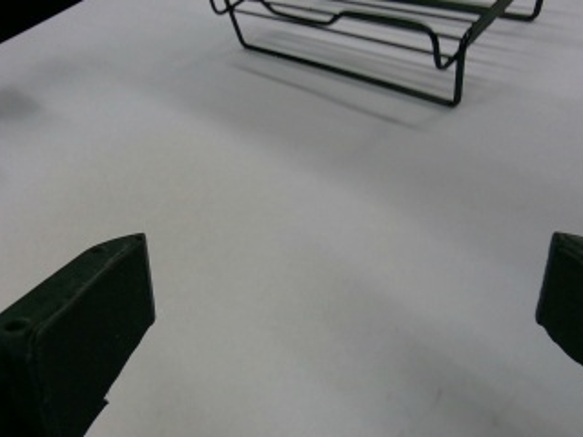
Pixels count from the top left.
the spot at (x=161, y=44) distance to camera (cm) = 38.8
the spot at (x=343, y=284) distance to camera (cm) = 17.4
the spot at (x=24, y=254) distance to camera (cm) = 23.9
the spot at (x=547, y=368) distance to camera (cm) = 13.4
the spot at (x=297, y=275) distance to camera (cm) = 18.3
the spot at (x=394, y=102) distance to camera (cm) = 24.6
